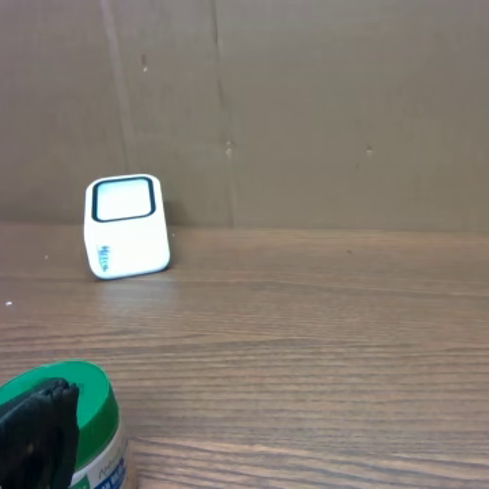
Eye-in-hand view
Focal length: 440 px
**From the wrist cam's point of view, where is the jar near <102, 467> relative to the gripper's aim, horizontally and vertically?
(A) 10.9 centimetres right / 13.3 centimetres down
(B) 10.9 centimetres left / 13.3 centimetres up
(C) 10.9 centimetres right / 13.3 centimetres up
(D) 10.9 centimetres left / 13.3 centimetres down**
D

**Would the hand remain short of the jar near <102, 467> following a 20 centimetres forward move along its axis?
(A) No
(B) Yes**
A

